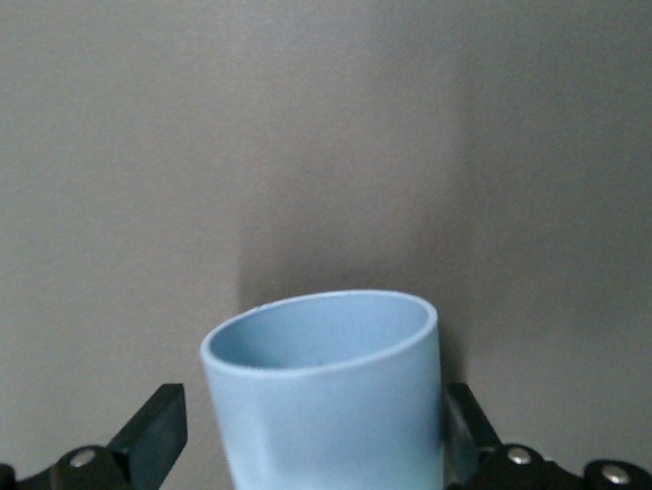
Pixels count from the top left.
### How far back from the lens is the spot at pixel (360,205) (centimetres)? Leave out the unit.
18.0

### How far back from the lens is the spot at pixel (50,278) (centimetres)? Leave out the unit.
19.7

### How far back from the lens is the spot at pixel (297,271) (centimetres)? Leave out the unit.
18.4

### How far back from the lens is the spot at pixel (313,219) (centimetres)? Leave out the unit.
18.2

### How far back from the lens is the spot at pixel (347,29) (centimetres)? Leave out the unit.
17.7

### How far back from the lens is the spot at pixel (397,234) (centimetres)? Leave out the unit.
17.9

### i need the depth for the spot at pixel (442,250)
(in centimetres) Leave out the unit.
17.7

